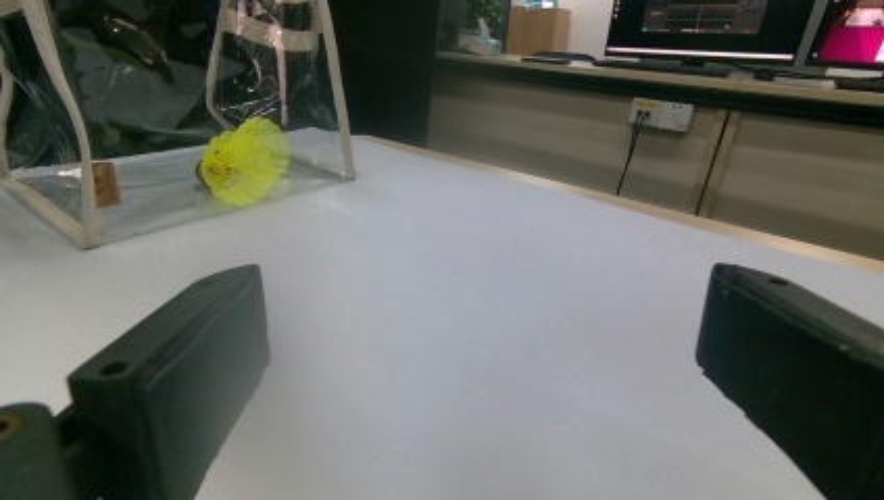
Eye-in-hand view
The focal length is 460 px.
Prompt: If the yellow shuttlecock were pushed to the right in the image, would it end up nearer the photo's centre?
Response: yes

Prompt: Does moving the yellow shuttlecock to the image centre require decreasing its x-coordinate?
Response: no

